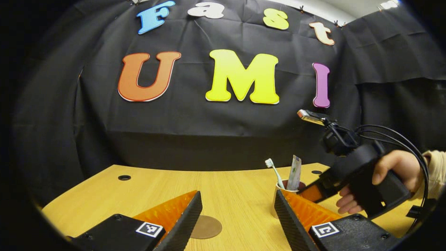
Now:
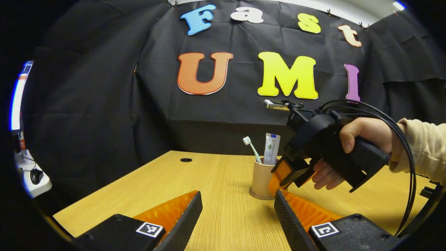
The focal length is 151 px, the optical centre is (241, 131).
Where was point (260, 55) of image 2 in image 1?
[212, 53]
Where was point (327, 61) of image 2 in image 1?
[293, 60]
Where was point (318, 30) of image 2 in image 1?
[285, 26]
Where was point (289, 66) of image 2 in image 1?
[246, 66]
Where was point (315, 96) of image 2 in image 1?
[275, 100]
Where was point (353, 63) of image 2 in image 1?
[323, 62]
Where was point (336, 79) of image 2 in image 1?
[302, 80]
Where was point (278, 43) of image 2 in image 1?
[235, 39]
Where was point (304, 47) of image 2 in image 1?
[267, 45]
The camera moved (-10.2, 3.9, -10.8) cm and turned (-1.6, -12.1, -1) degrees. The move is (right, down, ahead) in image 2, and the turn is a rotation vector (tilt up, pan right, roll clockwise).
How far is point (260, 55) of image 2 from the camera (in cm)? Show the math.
In image 1: (212, 53)
Lens distortion: too large to triangulate
Depth by eye ≈ 71.7 cm
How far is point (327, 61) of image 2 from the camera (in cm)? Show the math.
In image 1: (293, 60)
Lens distortion: too large to triangulate
Depth by eye ≈ 73.3 cm
